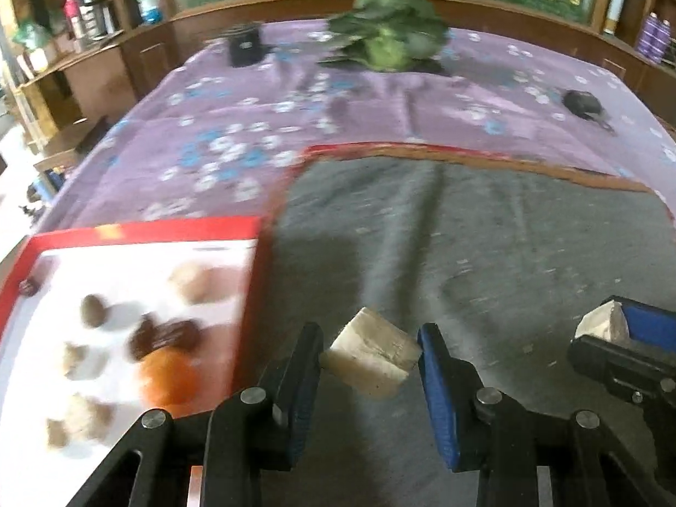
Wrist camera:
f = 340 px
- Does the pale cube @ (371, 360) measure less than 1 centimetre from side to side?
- No
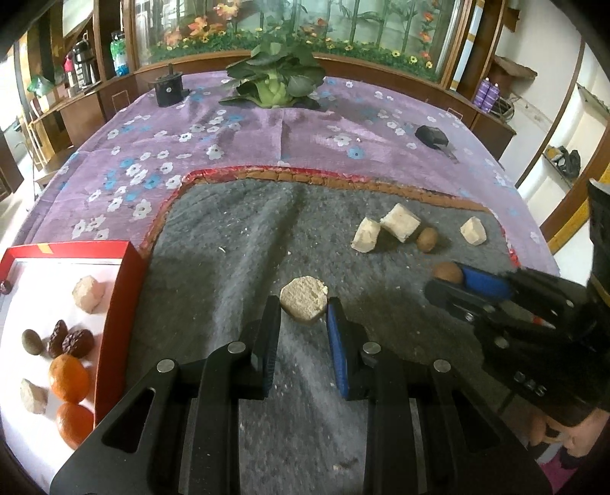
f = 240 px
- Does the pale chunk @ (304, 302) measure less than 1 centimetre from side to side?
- No
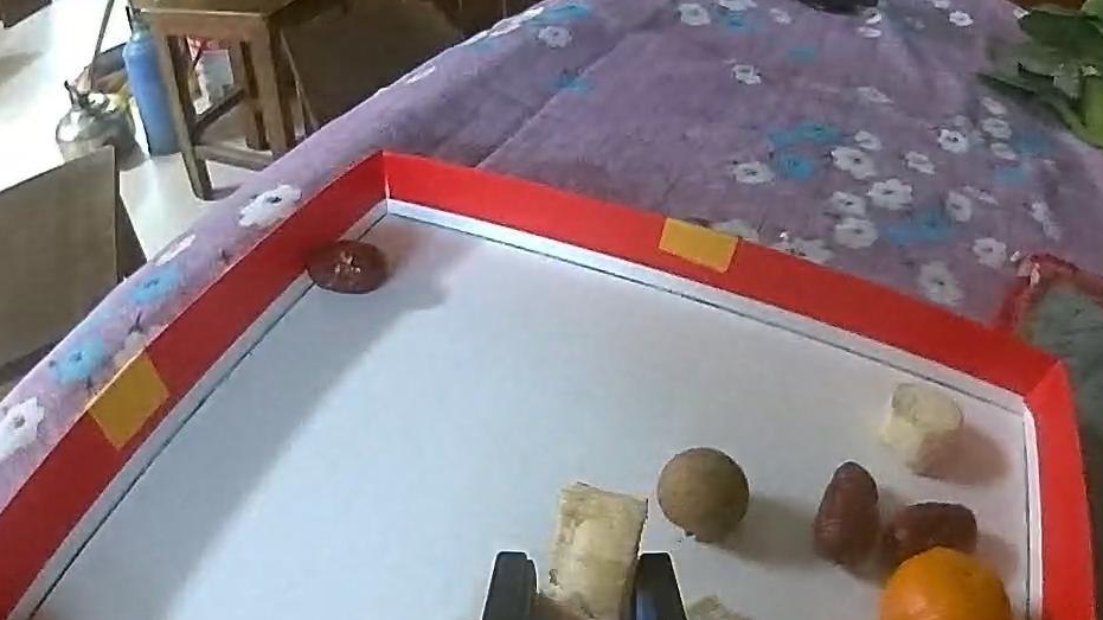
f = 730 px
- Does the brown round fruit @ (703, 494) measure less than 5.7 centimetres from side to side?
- Yes
